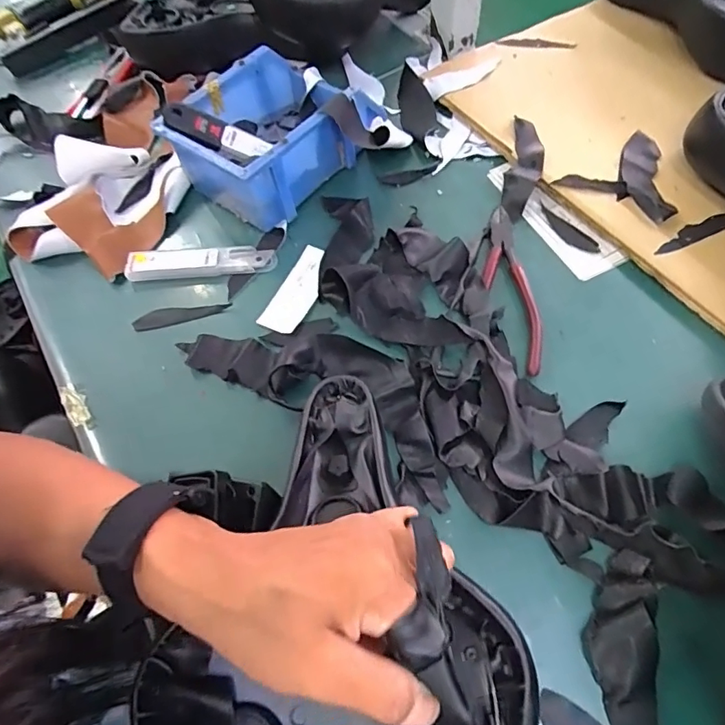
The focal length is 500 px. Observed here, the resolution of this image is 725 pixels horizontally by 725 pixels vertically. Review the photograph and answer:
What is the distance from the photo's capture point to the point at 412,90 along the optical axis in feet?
1.750

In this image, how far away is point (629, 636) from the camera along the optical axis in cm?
27.9

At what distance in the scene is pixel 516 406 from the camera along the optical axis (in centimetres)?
35.2

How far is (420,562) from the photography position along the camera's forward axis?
236mm

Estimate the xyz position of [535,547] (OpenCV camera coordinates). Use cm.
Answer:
(11.2, 11.8, 32.3)

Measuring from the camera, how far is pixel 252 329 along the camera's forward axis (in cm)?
41.4

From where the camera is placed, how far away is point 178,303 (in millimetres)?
435

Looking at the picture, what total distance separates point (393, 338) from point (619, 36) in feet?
1.539

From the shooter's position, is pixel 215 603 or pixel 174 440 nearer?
pixel 215 603

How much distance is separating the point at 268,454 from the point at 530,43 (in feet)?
1.743

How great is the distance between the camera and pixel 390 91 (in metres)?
0.539

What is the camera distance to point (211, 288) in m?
0.441

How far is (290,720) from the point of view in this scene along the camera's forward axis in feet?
0.850

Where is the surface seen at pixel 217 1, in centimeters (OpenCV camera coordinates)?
(-16.3, -40.9, 56.0)

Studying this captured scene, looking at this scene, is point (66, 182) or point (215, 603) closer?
point (215, 603)

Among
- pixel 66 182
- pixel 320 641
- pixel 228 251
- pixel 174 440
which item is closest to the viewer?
pixel 320 641

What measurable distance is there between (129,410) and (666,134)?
1.812 feet

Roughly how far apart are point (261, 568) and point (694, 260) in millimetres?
401

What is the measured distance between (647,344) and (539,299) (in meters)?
0.089

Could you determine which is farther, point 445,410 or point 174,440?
point 174,440

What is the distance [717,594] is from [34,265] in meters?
0.578

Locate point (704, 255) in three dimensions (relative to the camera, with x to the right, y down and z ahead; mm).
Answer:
(284, -89, 396)

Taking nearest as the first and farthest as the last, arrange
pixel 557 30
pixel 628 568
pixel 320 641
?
pixel 320 641 → pixel 628 568 → pixel 557 30
